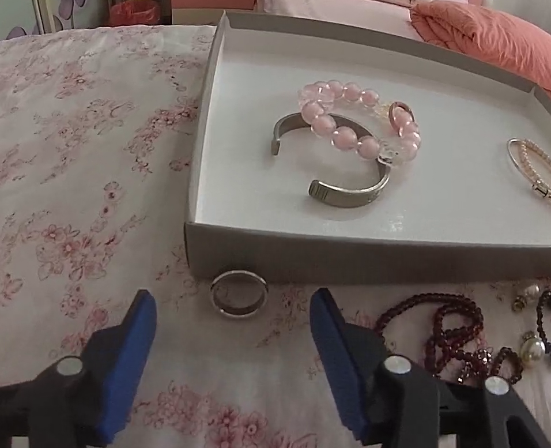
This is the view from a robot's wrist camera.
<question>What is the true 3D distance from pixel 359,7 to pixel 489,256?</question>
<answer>approximately 150.6cm</answer>
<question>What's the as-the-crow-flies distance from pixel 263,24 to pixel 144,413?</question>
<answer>approximately 26.4cm</answer>
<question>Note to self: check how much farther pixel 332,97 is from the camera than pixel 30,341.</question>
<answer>approximately 10.6cm</answer>
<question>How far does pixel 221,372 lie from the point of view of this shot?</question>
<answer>approximately 11.7cm</answer>
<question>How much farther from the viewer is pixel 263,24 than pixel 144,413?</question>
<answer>approximately 14.2cm</answer>
